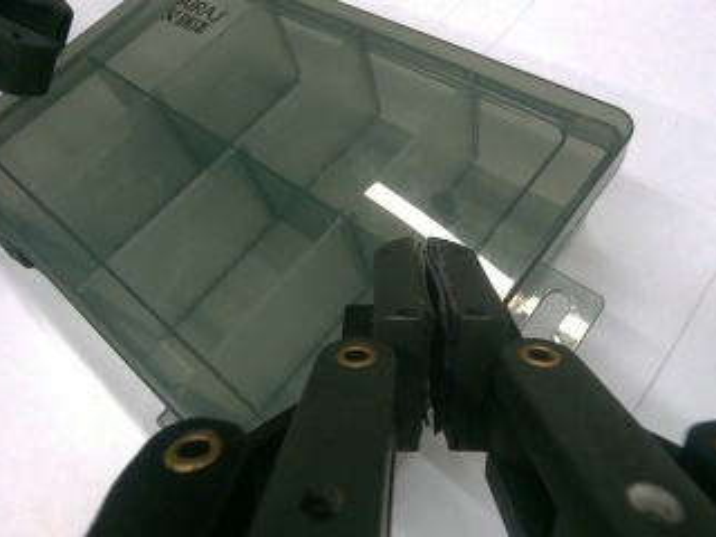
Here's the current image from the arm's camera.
### camera to the spot at pixel x=30, y=457 distance pls
Answer in mm.
166

### Depth to the spot at pixel x=479, y=457, please. Answer in mm.
137

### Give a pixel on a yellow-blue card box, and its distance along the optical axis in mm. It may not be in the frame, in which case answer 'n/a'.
n/a

### Point to the box. It may not be in the frame, in which case answer 'n/a'.
x=245, y=168

